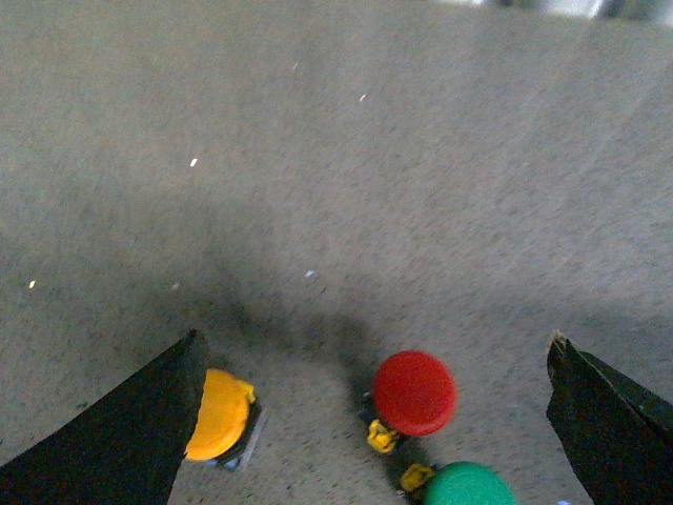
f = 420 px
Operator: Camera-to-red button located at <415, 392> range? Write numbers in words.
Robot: One hundred ninety-one millimetres.
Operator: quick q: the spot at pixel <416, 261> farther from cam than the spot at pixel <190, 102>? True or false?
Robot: False.
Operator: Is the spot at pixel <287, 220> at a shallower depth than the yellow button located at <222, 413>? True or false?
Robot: False.
